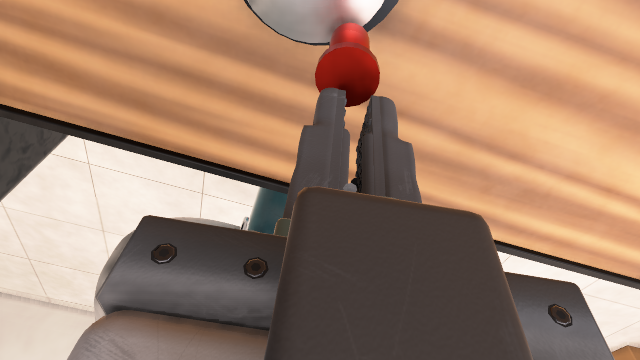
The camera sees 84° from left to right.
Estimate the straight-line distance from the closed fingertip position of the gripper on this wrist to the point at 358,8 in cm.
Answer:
6.0

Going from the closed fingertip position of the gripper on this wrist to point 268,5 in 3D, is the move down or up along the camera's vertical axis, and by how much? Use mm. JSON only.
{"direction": "up", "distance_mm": 60}

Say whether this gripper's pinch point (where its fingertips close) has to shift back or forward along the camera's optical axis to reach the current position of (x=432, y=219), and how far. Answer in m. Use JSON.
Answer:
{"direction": "back", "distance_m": 0.101}

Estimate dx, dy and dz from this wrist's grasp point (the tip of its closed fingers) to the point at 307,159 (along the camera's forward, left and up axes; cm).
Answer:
(-4.5, 1.8, -2.0)

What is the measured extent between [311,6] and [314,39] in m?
0.019

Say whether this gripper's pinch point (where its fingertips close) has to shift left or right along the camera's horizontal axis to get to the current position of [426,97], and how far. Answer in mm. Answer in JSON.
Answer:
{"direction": "right", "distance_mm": 62}

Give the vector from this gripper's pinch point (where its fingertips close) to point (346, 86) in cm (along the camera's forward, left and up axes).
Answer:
(0.1, 0.2, 1.5)

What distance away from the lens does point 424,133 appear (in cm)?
27.4

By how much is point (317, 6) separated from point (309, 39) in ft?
0.064

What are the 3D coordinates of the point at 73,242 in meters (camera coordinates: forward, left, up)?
(2.014, 1.388, -0.352)

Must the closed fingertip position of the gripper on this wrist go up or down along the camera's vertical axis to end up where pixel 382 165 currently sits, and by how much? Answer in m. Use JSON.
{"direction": "down", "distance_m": 0.021}

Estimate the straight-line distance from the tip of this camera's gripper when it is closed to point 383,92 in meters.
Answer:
0.110

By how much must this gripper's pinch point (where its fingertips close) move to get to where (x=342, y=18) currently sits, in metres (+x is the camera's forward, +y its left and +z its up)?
(0.022, 0.003, 0.054)

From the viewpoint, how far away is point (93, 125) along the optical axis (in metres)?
0.298

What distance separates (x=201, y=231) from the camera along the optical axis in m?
0.074

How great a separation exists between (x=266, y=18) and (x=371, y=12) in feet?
0.174

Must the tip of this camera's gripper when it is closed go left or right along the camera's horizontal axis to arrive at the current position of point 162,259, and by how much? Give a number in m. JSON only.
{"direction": "left", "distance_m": 0.044}

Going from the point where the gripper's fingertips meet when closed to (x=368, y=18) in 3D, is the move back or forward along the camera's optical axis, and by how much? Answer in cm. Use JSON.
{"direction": "forward", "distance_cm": 2.3}

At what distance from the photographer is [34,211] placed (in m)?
1.851

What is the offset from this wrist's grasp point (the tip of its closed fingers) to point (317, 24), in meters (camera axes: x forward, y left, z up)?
(0.024, 0.015, 0.052)
